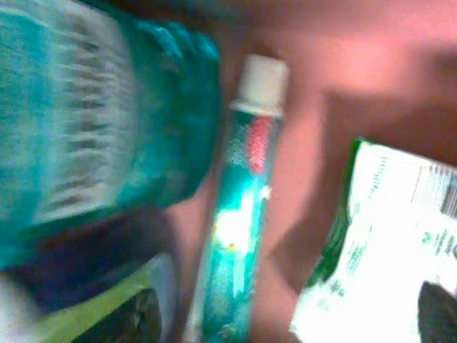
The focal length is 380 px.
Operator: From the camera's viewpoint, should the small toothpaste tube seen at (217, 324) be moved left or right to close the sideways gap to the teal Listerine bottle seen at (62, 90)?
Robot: Left.
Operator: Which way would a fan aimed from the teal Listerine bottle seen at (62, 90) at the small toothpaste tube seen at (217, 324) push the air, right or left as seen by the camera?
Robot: Right.
